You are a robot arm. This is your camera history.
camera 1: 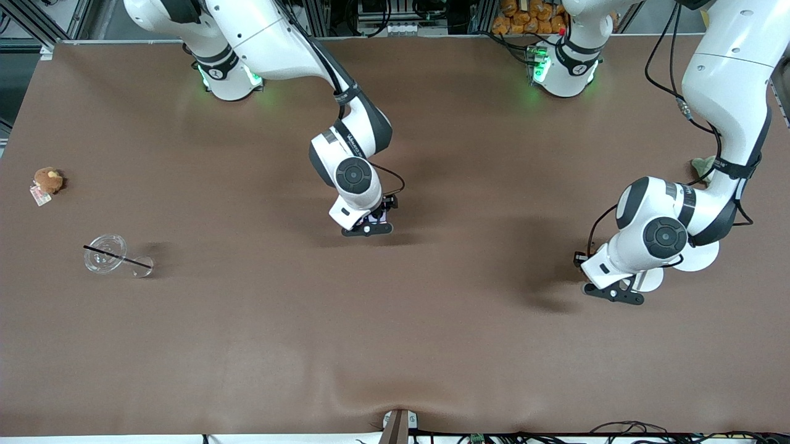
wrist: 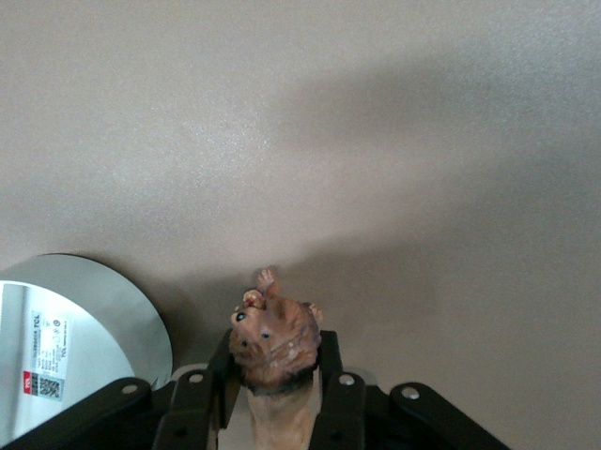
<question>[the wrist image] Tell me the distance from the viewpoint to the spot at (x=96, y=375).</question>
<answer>17.8 cm</answer>
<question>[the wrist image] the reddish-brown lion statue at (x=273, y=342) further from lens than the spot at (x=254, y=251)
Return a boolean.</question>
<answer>false</answer>
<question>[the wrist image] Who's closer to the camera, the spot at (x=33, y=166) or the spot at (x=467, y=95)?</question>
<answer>the spot at (x=467, y=95)</answer>
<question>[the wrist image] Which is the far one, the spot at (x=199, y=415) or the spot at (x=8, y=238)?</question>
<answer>the spot at (x=8, y=238)</answer>
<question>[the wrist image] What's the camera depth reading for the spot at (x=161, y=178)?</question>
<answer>18.5 cm</answer>
